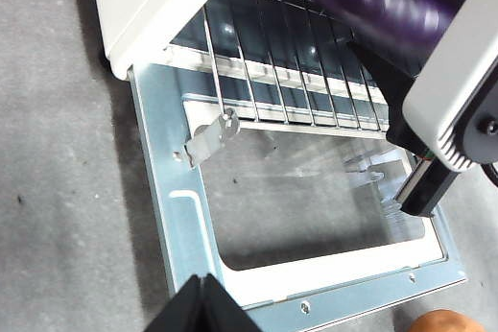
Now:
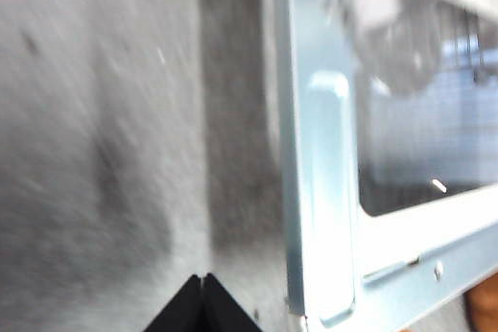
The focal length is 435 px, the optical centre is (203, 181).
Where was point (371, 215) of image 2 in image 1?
[235, 269]
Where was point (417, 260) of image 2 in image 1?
[286, 299]
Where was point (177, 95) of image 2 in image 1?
[109, 215]
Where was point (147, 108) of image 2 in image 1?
[90, 225]
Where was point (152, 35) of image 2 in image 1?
[90, 185]
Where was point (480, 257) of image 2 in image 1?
[352, 297]
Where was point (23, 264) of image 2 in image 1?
[18, 319]
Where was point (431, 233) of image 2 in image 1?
[297, 280]
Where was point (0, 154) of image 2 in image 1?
[4, 258]
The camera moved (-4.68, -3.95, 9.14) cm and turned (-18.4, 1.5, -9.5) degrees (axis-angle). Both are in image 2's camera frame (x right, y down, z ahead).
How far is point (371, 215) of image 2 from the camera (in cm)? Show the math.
In image 1: (235, 269)
Lens distortion: small
With the camera's turn undone = (235, 269) rotated by (18.4, -1.5, 9.5) degrees = (220, 132)
Shift in x = 220 − 371 = -151 px
Pixels from centre = 220 − 203 = 17 px
Depth = (focal length × move right − pixels from centre × move ahead) / shift = (435 × (-4.68) − 17 × 9.14) / (-151) = (-2035.8 − 155.38) / (-151) = -2191.18 / (-151) = 14.5 cm
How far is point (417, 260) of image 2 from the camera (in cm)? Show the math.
In image 1: (286, 299)
Lens distortion: small
With the camera's turn undone = (286, 299) rotated by (18.4, -1.5, 9.5) degrees = (263, 167)
Shift in x = 263 − 417 = -154 px
Pixels from centre = 263 − 203 = 60 px
Depth = (focal length × move right − pixels from centre × move ahead) / shift = (435 × (-4.68) − 60 × 9.14) / (-154) = (-2035.8 − 548.4) / (-154) = -2584.2 / (-154) = 16.8 cm
